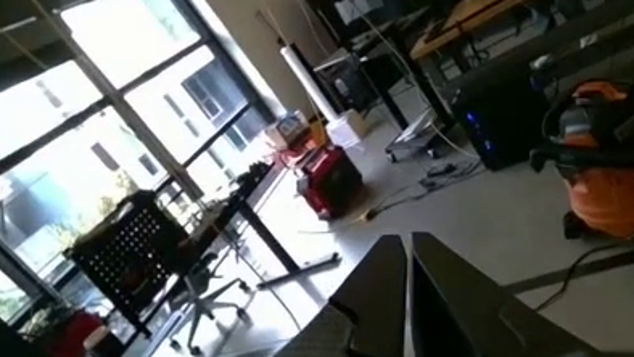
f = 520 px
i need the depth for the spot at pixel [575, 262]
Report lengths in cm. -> 206
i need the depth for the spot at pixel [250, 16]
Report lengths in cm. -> 531
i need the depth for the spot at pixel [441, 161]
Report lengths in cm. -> 368
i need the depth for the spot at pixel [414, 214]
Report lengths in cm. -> 328
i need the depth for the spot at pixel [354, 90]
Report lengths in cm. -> 519
